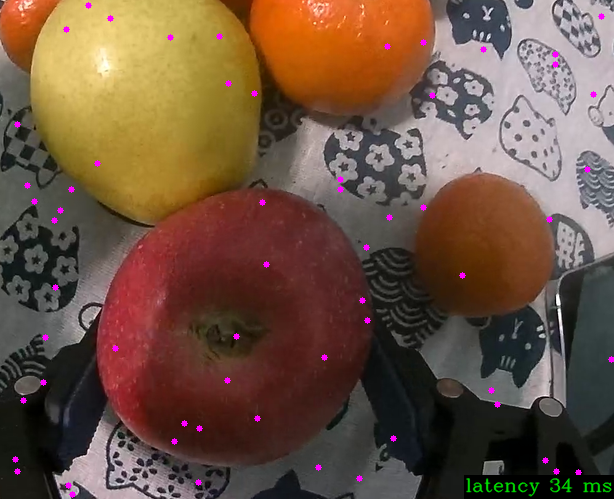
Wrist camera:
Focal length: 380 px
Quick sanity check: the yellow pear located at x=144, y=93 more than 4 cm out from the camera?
Yes.
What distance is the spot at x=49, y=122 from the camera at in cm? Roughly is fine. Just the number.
8
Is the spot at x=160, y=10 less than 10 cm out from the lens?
Yes.
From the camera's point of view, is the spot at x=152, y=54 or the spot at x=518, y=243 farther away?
spot at x=518, y=243
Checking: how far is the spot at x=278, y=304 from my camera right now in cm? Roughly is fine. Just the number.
7
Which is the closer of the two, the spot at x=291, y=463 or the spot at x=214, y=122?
spot at x=214, y=122
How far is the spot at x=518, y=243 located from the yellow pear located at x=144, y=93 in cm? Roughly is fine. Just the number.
11
